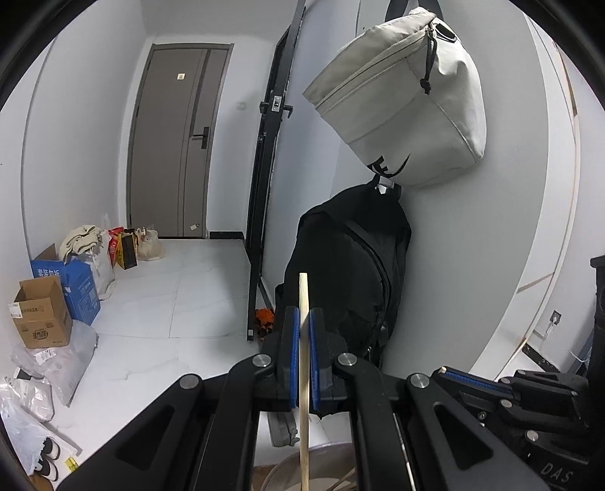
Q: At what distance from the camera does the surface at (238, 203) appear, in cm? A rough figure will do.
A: 217 cm.
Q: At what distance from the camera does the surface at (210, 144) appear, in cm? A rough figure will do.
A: 185 cm.
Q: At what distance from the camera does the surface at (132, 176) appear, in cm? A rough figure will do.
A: 170 cm.
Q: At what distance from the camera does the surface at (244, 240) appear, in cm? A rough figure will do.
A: 224 cm.
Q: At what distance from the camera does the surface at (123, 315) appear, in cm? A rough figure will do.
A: 93 cm.
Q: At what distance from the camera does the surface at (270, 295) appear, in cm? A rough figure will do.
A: 125 cm.
